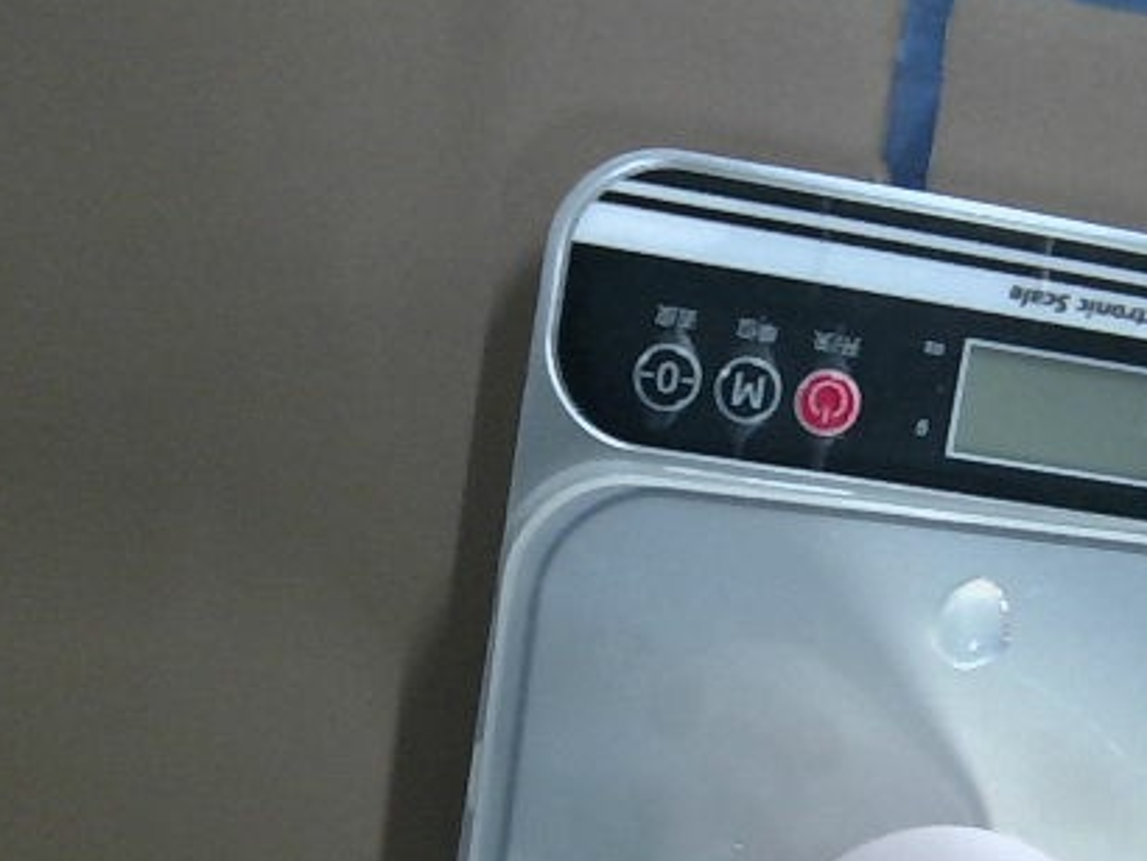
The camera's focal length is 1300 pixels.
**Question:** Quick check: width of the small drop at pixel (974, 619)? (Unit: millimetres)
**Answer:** 14

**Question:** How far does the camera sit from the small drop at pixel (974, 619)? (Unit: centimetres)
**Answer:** 22.8

